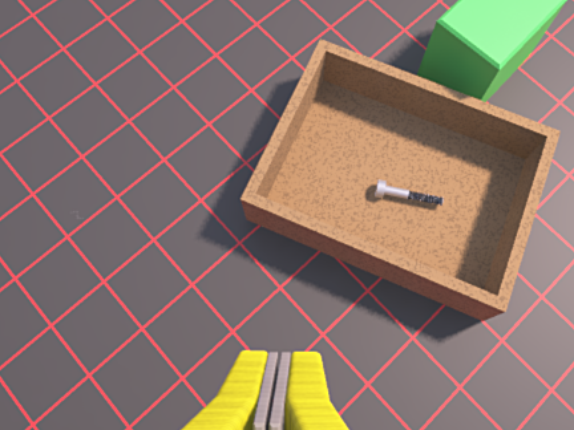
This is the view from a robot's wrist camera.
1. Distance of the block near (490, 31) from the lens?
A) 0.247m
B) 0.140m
A
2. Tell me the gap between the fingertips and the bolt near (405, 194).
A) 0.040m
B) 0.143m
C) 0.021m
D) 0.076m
B
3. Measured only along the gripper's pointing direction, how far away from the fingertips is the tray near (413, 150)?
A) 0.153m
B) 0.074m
A
